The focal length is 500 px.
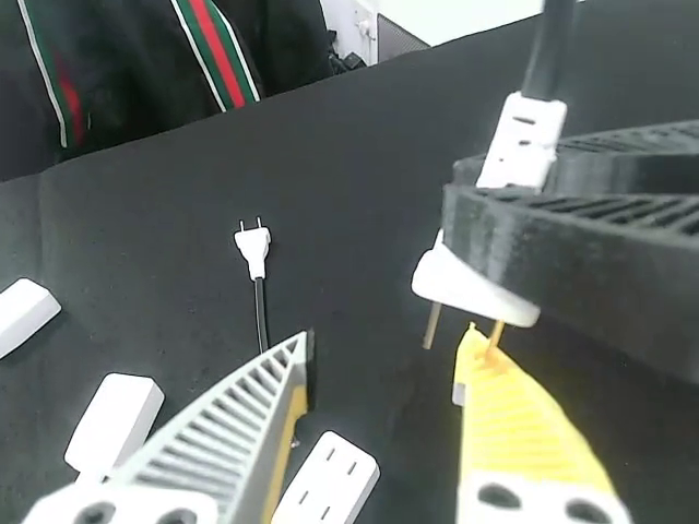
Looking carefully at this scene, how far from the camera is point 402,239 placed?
0.358 m

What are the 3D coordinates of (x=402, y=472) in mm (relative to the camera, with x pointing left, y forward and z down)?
(-33, 249, 108)

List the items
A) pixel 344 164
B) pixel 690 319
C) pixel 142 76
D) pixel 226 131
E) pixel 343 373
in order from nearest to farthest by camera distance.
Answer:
pixel 690 319
pixel 343 373
pixel 344 164
pixel 226 131
pixel 142 76

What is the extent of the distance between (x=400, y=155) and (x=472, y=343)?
1.050 feet

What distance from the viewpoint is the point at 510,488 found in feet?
0.243

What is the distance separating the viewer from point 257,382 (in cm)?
10.7

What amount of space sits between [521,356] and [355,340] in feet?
0.316

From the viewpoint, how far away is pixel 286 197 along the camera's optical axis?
399mm

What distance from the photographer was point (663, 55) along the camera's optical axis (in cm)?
49.1

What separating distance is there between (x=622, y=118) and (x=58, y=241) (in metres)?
0.470

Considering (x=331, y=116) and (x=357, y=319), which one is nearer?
(x=357, y=319)

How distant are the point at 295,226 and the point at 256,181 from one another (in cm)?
6.7

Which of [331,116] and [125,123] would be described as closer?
[331,116]

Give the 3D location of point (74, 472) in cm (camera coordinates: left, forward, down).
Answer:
(13.7, 26.1, 11.3)

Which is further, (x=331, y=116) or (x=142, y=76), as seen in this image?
(x=142, y=76)

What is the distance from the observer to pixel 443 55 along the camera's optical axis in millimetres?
529

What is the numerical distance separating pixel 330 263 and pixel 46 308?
0.621 feet

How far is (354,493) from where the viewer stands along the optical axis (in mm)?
227

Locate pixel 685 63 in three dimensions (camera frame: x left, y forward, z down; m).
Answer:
(-0.336, 0.478, -0.185)

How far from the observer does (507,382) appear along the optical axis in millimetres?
104

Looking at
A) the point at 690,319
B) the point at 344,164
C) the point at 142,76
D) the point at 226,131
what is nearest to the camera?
the point at 690,319

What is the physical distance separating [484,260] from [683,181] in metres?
0.058

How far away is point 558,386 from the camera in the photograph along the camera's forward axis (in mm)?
273
